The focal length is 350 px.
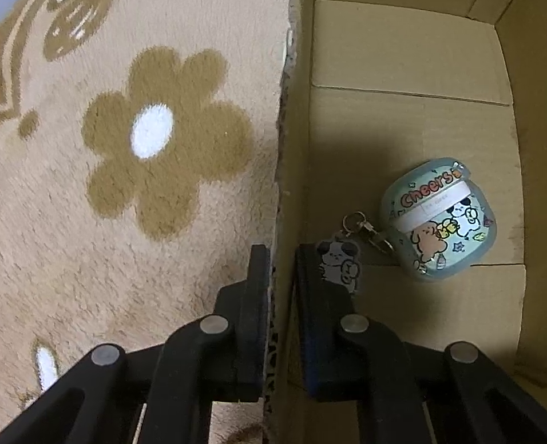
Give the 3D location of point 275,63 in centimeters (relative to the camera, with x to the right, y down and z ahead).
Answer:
(0.1, -9.5, 19.7)

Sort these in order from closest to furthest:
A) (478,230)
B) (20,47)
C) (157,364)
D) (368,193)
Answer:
(157,364) → (478,230) → (368,193) → (20,47)

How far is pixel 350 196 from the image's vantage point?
18.2 cm

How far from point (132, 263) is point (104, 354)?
0.126 m

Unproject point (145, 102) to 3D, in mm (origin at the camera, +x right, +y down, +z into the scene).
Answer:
(-82, -73, 205)

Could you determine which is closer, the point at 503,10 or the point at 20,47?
the point at 503,10

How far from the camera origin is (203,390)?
68 mm

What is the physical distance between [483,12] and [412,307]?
0.195 m

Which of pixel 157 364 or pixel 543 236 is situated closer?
pixel 157 364

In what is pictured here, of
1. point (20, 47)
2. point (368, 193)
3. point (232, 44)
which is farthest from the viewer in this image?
point (20, 47)

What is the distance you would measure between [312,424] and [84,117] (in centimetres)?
23.5

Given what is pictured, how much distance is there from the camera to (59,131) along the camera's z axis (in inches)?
8.35

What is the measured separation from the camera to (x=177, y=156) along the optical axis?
0.196m

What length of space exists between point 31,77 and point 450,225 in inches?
12.85

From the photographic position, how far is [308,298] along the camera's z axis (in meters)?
0.094

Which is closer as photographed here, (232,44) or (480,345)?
(480,345)

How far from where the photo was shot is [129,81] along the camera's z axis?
0.210 m

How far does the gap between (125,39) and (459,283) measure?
0.896 feet

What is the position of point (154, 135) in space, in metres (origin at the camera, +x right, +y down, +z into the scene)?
(-0.072, -0.051, 0.200)

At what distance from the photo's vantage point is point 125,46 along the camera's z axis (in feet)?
0.711

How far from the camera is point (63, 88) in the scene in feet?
0.722

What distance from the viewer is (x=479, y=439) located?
48 mm
